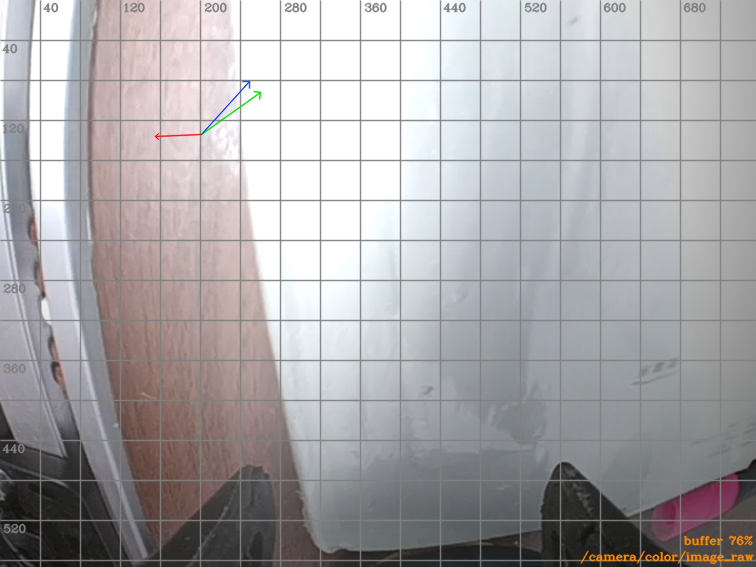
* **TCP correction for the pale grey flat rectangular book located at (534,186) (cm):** 2.1 to the right; 6.4 up
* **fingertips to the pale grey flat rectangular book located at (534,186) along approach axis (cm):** 1.2
